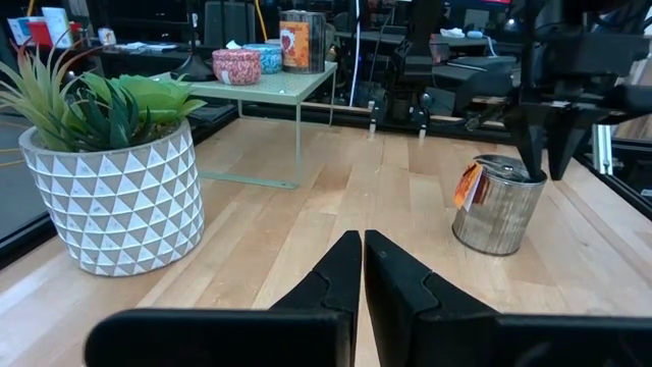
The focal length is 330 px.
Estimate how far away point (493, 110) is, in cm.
37.9
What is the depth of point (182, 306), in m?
0.272
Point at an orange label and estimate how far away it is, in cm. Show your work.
Position in the image: (295, 30)
Edge pixels: (281, 44), (309, 44)
Span in the image = 309 - 281 = 28 px
Physical span: about 4.5 cm
Depth = focal length * physical span / span in the image = 330 * 4.5 / 28 = 53.0 cm
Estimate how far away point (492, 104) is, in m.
0.368
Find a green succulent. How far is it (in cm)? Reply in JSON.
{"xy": [161, 96], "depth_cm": 27.4}
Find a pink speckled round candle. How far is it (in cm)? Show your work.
Position in the image: (236, 62)
Edge pixels: (213, 68), (260, 66)
Span in the image = sqrt((260 - 213)^2 + (68 - 66)^2) = 47 px
Physical span: about 6.2 cm
Depth = focal length * physical span / span in the image = 330 * 6.2 / 47 = 43.5 cm
